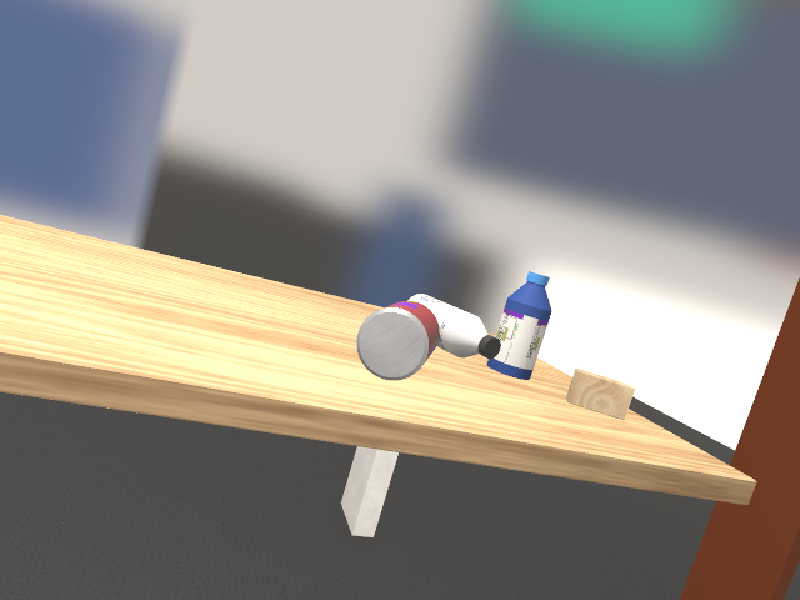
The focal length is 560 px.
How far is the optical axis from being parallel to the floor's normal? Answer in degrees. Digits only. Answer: 84
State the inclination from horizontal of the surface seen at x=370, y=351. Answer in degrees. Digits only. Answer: 90
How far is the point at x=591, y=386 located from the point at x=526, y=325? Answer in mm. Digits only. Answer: 117
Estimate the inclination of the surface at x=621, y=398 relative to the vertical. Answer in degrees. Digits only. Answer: 0
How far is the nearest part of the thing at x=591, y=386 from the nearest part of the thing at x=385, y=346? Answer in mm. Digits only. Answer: 189
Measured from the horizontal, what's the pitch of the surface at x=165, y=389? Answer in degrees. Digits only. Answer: 90
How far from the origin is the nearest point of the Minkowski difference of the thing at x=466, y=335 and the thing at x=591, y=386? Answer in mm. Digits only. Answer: 100
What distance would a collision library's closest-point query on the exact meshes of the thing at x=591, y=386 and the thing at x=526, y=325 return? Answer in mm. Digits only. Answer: 65
